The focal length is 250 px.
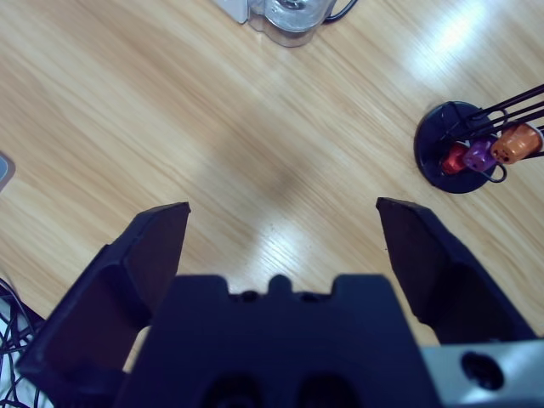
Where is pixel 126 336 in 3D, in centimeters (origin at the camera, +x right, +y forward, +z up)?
(-4.7, 7.7, -3.7)

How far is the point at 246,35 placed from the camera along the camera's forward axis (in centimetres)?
28.0

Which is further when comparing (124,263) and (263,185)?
(263,185)

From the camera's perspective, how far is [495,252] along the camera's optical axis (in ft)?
1.052

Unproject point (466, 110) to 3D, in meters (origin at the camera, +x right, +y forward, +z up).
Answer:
(0.223, 0.297, 0.126)

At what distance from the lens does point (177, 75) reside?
0.273 metres

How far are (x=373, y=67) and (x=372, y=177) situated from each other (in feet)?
0.425

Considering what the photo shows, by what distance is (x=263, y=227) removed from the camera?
0.943 ft

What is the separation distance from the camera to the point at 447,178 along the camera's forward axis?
30.0cm

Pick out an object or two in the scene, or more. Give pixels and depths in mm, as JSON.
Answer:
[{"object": "capsule stand", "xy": [464, 146], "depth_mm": 265}]

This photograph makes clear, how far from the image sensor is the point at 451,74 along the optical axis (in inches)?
12.14

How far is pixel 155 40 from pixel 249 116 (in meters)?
0.127

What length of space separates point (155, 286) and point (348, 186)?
0.826 feet

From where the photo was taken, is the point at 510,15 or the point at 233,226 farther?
the point at 510,15

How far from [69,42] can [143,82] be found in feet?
0.291

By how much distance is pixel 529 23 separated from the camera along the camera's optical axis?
1.053ft

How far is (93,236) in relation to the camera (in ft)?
0.876

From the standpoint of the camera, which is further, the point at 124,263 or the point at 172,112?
the point at 172,112
